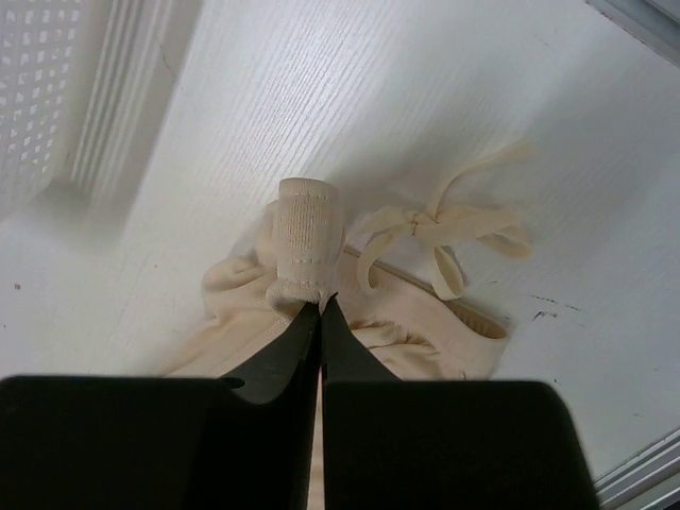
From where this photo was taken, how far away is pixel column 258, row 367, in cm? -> Maybe 8.6 centimetres.
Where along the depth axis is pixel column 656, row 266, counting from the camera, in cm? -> About 24.4 centimetres from the camera.
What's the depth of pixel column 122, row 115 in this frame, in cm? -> It's about 27.8 centimetres away.
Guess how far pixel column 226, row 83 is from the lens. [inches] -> About 10.1 inches from the camera.
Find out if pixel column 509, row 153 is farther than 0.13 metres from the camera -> Yep
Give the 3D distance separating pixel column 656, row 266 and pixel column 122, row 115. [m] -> Close to 0.351 metres.
